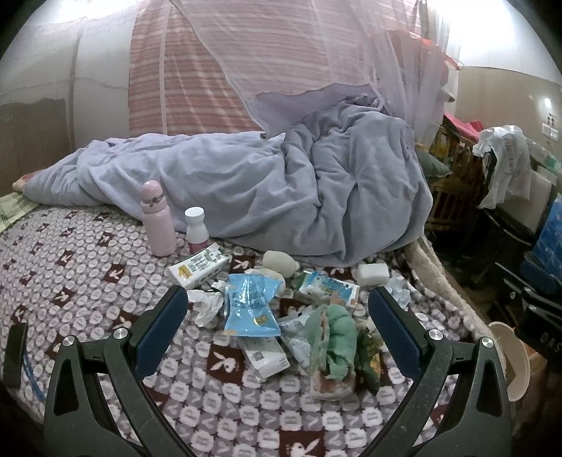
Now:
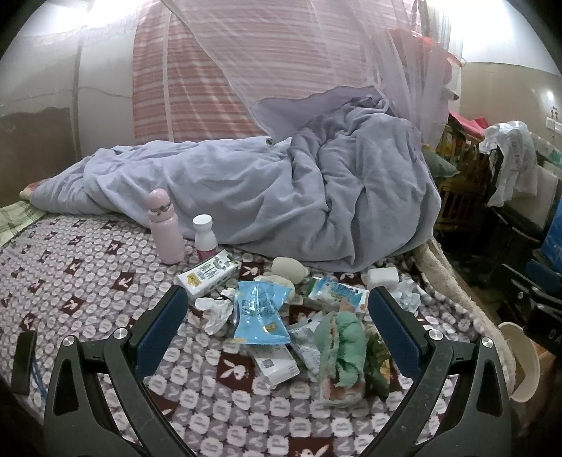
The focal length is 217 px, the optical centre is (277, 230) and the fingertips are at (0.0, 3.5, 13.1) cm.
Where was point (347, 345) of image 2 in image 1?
[337, 338]
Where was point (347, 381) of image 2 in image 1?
[338, 374]
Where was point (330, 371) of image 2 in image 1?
[321, 363]
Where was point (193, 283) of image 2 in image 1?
[184, 275]
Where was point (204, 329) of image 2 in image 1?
[194, 321]
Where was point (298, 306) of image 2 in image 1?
[289, 300]
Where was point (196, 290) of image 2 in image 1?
[187, 282]
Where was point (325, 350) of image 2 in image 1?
[316, 342]
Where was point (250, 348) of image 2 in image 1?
[240, 340]
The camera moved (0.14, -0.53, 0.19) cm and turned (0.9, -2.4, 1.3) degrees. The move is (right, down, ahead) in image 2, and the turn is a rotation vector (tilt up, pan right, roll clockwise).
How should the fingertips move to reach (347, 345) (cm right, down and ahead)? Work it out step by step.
Same point in image 1: (337, 338)
Lens distortion: too large to triangulate
Estimated depth ≈ 20.2 cm
Right of the camera ≈ 7.6 cm
Down from the camera ≈ 12.5 cm
From the fingertips = (right, down, depth) - fingertips = (7.6, 12.5, 20.2) - (0.0, 3.5, 13.1) = (7.6, 9.0, 7.1) cm
Between the fingers? no
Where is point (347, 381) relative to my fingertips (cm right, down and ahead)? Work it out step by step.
Same point in image 1: (338, 374)
Lens distortion: too large to triangulate
Estimated depth ≈ 16.4 cm
Right of the camera ≈ 6.8 cm
Down from the camera ≈ 14.7 cm
From the fingertips = (right, down, depth) - fingertips = (6.8, 14.7, 16.4) - (0.0, 3.5, 13.1) = (6.8, 11.2, 3.3) cm
Between the fingers? no
